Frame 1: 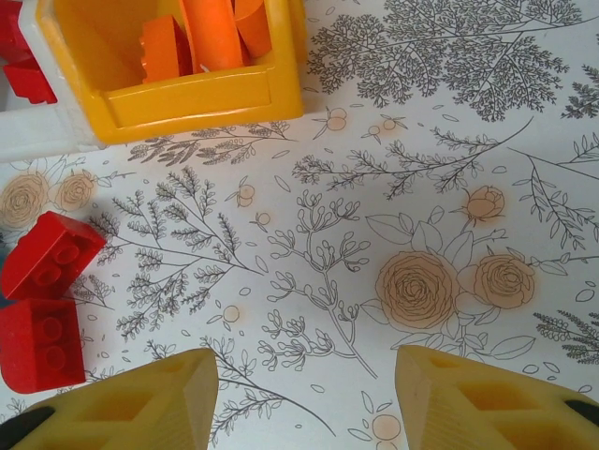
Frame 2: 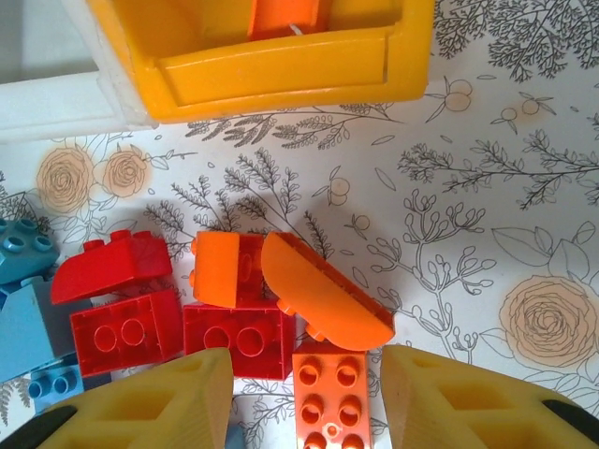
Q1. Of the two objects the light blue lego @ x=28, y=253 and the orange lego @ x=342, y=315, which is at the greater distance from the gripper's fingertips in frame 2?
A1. The light blue lego

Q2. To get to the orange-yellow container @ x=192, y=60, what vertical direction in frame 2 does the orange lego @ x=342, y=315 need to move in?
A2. Up

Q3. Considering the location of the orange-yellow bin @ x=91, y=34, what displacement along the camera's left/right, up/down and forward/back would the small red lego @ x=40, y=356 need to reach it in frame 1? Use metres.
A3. Right: 0.019 m, up: 0.171 m, forward: 0.012 m

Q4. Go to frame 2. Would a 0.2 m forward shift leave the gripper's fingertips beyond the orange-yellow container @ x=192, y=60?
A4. Yes

